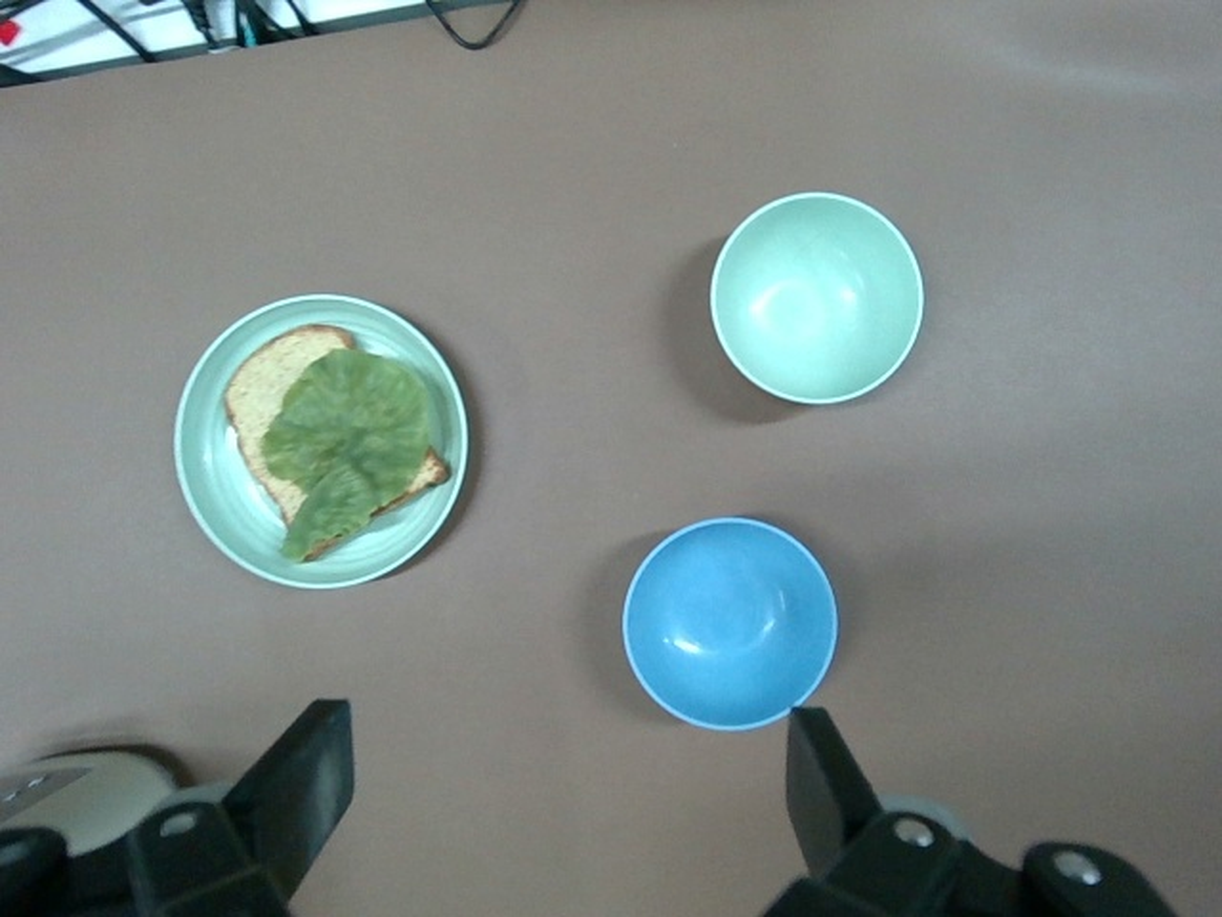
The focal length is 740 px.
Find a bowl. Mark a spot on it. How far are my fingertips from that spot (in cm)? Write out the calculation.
Where the fingertips would meet: at (570, 746), depth ≈ 16.4 cm
Bowl: at (816, 277), depth ≈ 50.6 cm
Ahead = object depth - fingertip depth = 50.6 - 16.4 = 34.2 cm
Right of the fingertips ≈ 14.7 cm
Down from the fingertips ≈ -19.2 cm
Distance = sqrt(ahead^2 + right^2 + down^2) = sqrt(34.2^2 + 14.7^2 + (-19.2)^2) = 41.9 cm
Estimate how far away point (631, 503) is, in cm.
52.4
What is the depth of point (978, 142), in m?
0.523
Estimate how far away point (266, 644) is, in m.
0.524
